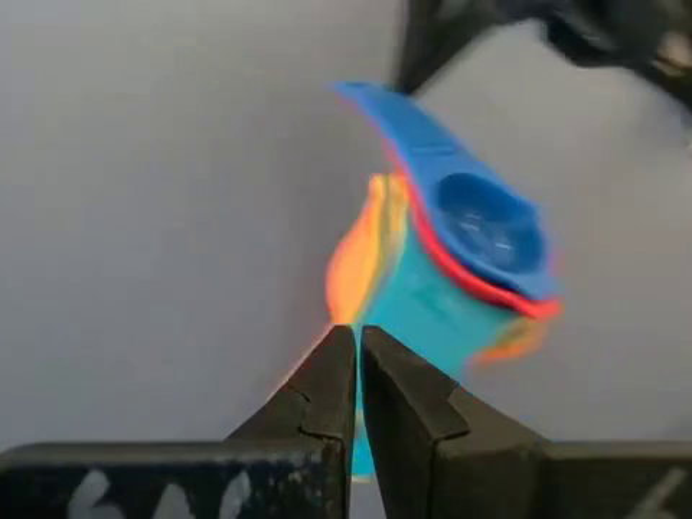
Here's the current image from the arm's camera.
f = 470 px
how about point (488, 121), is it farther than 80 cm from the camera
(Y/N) N.
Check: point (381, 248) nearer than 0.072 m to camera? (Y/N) N.
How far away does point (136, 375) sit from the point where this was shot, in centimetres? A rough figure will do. Its depth is about 16 cm.
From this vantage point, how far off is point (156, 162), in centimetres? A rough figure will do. It's roughly 21 cm from the lens.
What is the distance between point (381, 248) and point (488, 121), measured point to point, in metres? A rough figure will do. Around 0.24 m, point to point.
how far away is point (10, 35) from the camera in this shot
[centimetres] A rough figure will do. The depth is 21 cm.
